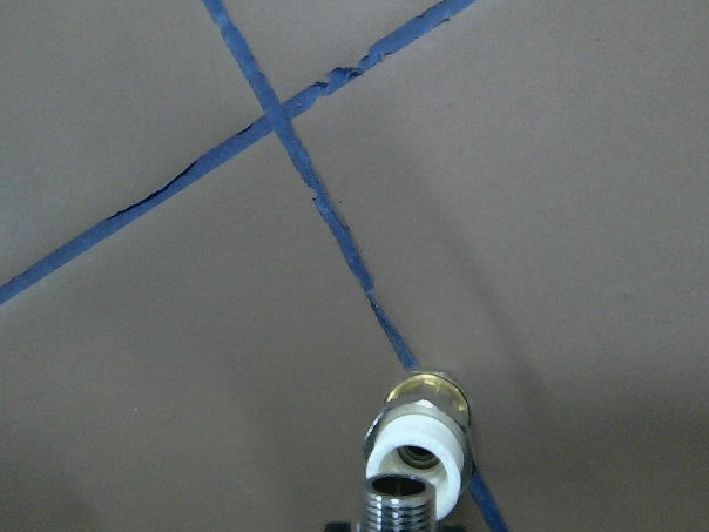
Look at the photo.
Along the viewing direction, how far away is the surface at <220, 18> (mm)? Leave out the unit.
293
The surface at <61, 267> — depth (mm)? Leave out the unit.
319
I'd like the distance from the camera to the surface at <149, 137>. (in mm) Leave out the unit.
304
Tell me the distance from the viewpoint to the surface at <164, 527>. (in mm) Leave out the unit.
314
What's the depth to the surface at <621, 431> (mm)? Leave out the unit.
264
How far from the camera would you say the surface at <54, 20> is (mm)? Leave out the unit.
312
